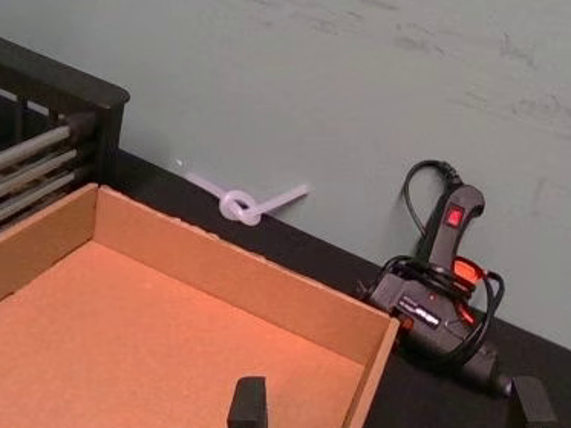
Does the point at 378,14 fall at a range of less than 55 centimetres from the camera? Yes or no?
yes
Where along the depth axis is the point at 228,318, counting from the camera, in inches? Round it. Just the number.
14
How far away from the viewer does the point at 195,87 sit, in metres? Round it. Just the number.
0.45
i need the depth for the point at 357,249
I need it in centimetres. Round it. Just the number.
45
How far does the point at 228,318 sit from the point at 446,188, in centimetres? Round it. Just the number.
16
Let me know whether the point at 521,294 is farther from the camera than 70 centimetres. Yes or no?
no
